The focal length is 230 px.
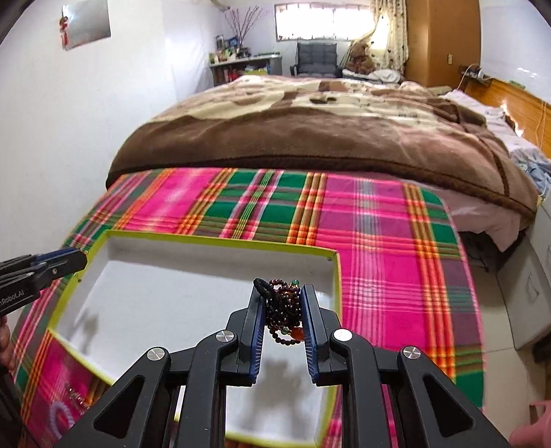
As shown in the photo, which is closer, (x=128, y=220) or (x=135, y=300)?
(x=135, y=300)

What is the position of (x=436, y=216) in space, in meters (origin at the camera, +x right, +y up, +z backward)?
(0.210, 0.013, -0.244)

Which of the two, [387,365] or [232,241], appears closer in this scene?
[387,365]

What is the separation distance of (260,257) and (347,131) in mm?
566

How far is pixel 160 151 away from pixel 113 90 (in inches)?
44.45

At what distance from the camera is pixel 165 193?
33.4cm

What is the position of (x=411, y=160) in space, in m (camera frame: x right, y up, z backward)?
(0.375, 0.179, -0.532)

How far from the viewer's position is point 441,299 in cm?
16.4

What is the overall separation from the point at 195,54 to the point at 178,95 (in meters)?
0.583

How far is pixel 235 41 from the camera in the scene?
6.864 ft

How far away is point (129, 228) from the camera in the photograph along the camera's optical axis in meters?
0.281

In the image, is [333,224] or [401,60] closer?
[333,224]

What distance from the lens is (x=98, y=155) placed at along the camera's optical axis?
1139 mm

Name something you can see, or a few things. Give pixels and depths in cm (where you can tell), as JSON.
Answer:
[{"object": "pale lilac coil ring", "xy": [59, 414]}, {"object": "plaid cloth", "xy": [375, 246], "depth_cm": 22.1}]

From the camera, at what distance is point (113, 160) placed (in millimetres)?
730

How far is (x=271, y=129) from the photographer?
0.648 metres

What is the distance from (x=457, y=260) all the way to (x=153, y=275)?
0.335 m

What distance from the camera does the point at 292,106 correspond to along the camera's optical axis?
74.2 centimetres
